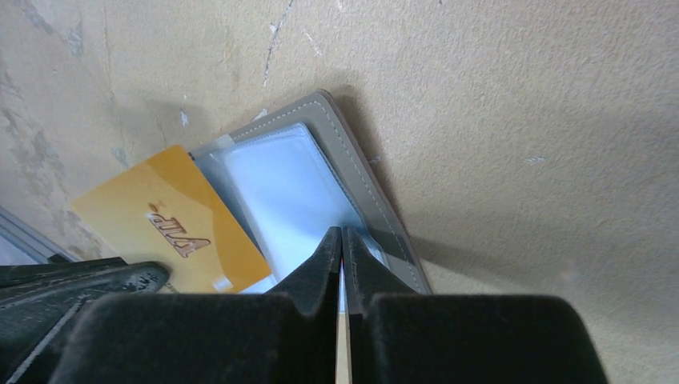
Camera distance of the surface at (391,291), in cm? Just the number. 8.0
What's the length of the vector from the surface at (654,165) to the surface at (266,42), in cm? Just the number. 13.0
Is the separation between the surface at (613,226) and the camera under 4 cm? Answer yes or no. no
